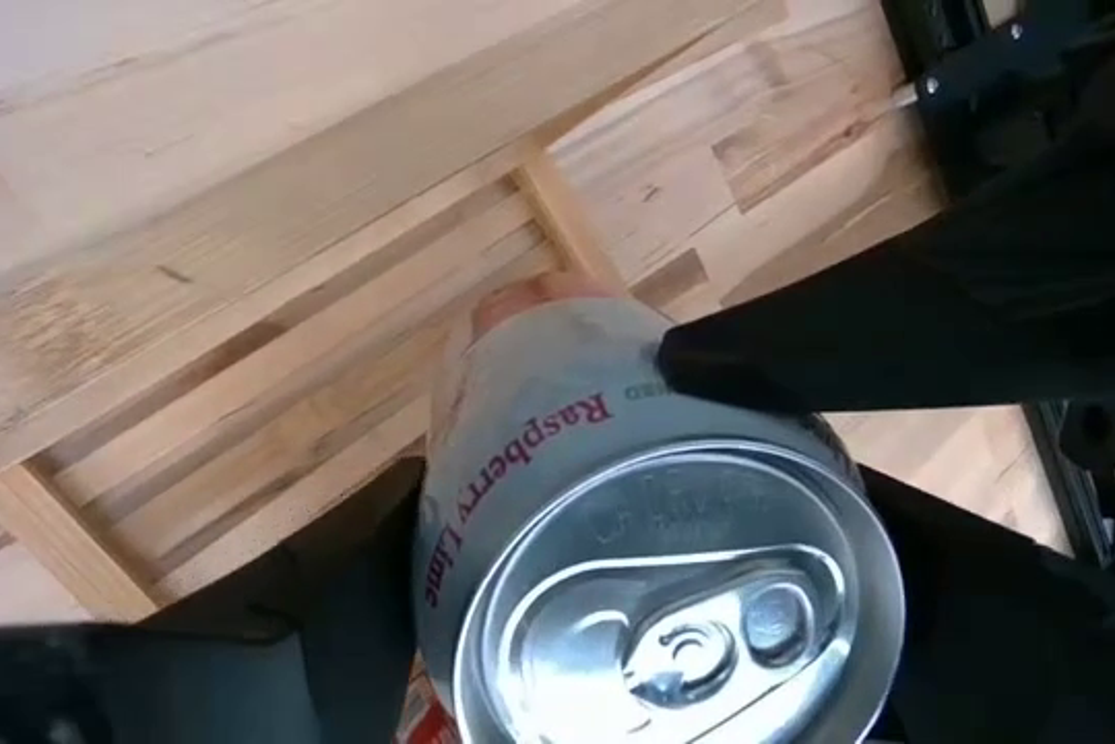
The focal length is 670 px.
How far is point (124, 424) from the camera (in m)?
0.248
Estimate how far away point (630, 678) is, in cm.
7.8
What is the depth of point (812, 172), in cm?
41.4
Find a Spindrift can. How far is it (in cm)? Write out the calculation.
Location: (659, 590)
Edge pixels: (422, 509), (870, 509)
Apparent size = 870 - 422 = 448 px
True size ≈ 5.6 cm
Depth = focal length · true size / apparent size = 670 · 5.6 / 448 = 8.4 cm
